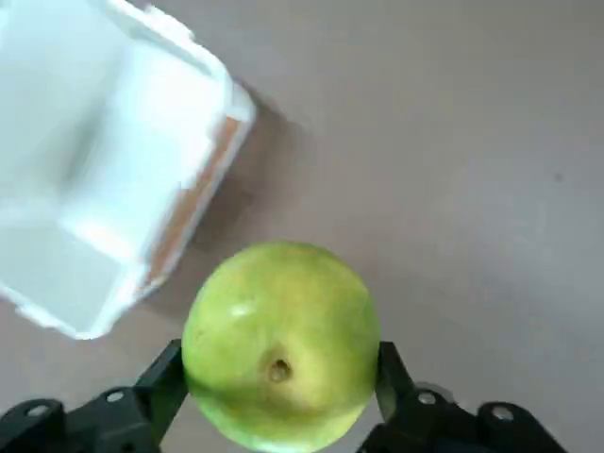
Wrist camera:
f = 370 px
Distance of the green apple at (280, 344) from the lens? 0.117 m
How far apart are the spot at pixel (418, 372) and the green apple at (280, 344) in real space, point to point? 0.283 m
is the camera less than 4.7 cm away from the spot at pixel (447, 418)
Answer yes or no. no
